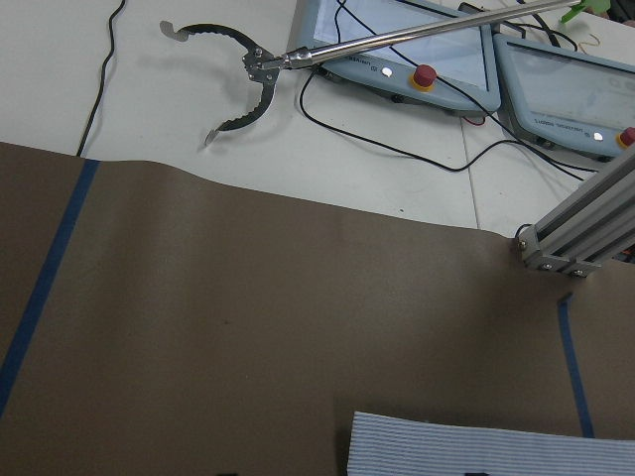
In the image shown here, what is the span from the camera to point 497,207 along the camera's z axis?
0.593 m

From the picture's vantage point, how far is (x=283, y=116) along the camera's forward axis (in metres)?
0.580

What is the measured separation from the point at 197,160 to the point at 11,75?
22.1 centimetres

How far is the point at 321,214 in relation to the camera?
38.3 cm

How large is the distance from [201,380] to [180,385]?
1.3 centimetres

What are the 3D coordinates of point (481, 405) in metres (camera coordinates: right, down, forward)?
(0.118, 0.119, 0.334)

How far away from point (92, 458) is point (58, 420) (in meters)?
0.030

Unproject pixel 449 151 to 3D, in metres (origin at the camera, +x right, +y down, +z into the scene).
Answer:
(0.178, -0.121, 0.625)

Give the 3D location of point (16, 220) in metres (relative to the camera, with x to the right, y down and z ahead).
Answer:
(-0.207, -0.014, 0.315)

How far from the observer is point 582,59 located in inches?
30.63

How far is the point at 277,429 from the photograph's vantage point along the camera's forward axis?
29.0cm

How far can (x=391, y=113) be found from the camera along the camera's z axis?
63.4 centimetres

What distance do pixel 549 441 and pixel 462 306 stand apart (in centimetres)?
11.1

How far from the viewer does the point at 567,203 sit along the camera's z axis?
1.198 ft

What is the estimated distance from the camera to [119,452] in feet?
0.860

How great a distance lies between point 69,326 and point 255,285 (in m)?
0.122

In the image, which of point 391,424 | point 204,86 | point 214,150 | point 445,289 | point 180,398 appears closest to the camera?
point 180,398

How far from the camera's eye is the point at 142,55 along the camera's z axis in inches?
22.52

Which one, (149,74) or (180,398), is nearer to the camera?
(180,398)

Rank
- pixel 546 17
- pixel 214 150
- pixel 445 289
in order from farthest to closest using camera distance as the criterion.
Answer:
pixel 546 17 > pixel 214 150 > pixel 445 289

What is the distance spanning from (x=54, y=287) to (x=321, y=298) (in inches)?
7.11

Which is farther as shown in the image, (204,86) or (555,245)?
(204,86)

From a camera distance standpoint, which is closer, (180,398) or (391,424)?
(180,398)
